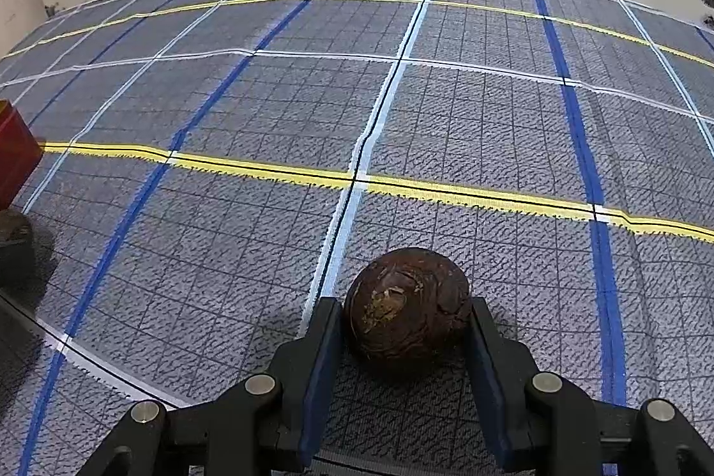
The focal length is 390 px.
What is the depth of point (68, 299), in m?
0.126
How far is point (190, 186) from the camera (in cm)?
16.7
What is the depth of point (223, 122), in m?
0.196
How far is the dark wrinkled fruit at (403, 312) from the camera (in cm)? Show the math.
Real size: about 3.8 cm
Endpoints: (359, 357), (453, 263)
Size in pixels = sqrt((453 - 359)^2 + (357 - 263)^2) = 133 px
Distance from the camera = focal length * real size / size in pixels = 390 * 3.8 / 133 = 11.1 cm
